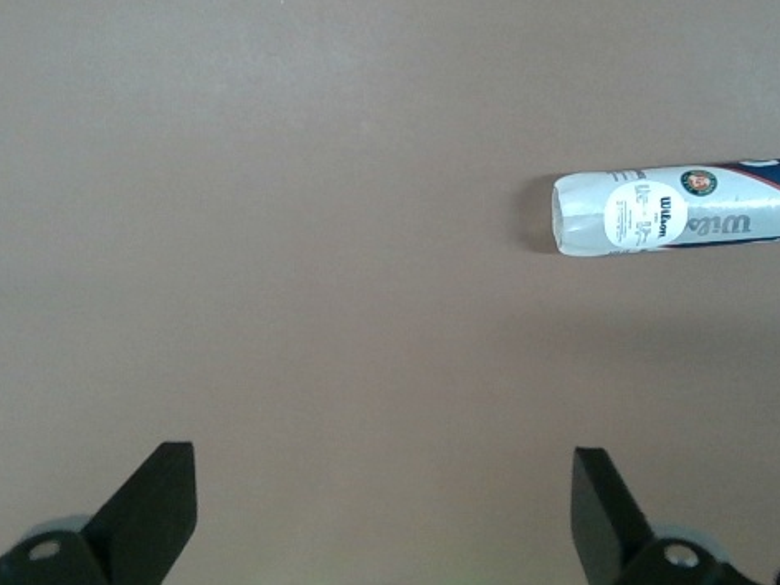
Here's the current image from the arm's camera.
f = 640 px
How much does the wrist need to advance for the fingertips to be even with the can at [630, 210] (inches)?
15.3 inches
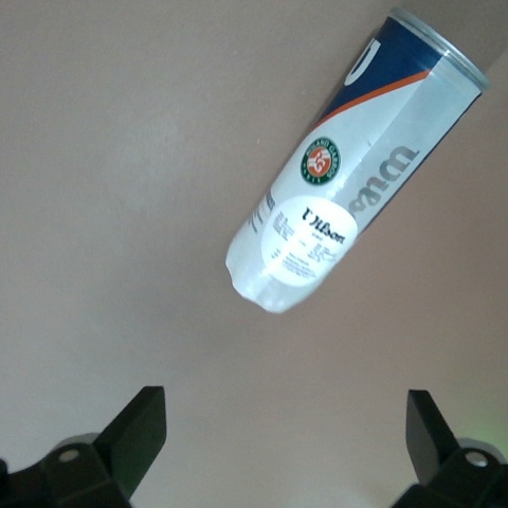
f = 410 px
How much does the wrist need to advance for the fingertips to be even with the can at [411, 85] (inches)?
3.0 inches
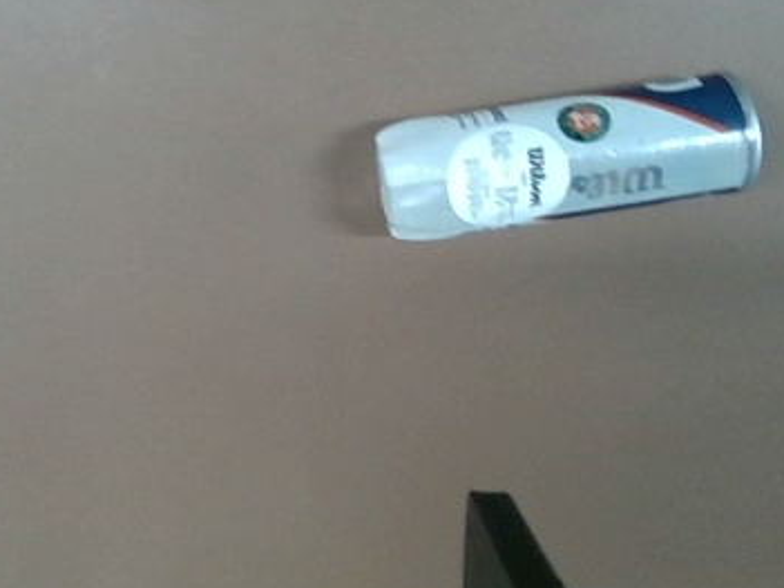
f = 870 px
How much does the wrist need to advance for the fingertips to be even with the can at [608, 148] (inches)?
13.4 inches
